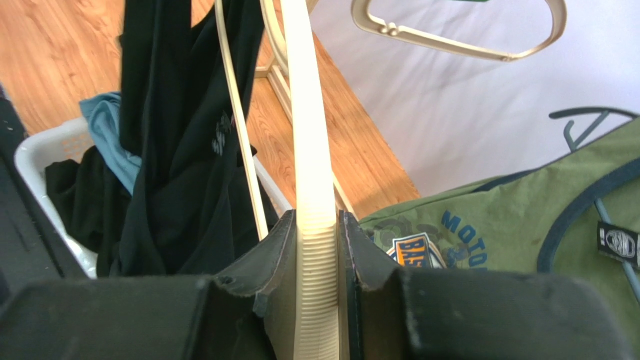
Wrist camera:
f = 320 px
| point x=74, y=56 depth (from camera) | 54.7 centimeters |
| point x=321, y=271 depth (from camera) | 11.4 centimeters |
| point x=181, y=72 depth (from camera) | 25.0 centimeters |
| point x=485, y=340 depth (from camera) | 3.0 centimeters |
